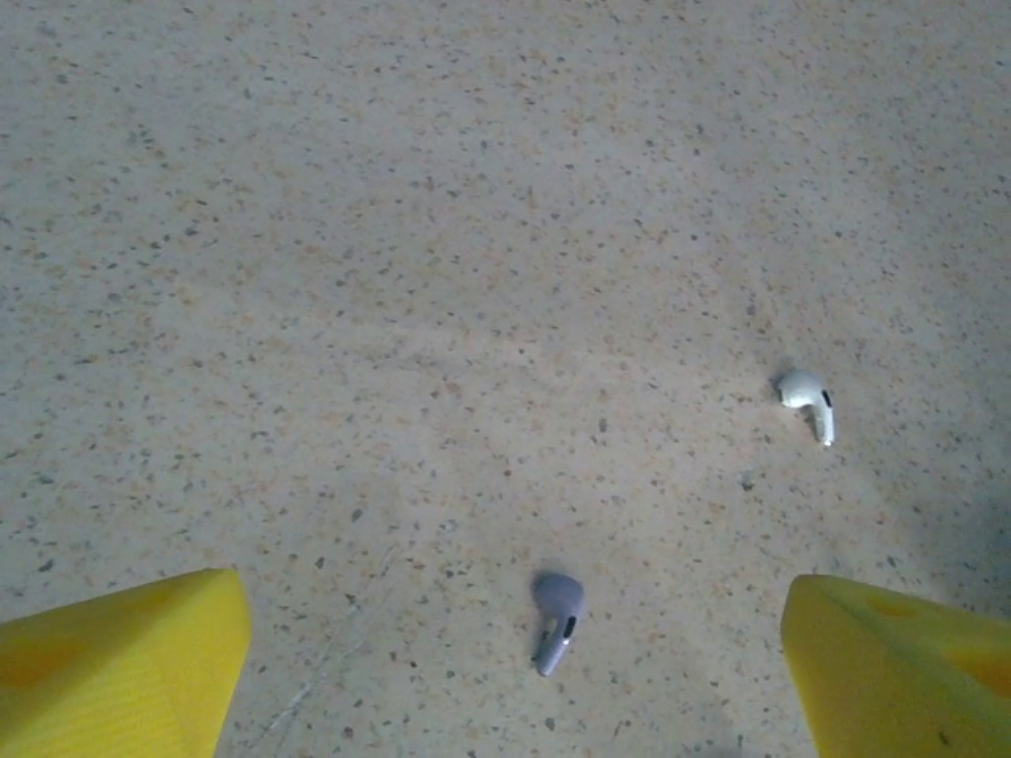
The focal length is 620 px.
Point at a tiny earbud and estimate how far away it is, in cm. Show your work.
Pixel: (801, 387)
Opposite edges: (785, 376), (833, 424)
Apparent size = sqrt((833 - 785)^2 + (424 - 376)^2) = 68 px
Physical size: about 2.7 cm
Distance = focal length * physical size / apparent size = 620 * 2.7 / 68 = 24.6 cm
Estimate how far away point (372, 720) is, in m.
0.20
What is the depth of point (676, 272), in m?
0.26
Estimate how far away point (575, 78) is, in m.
0.26
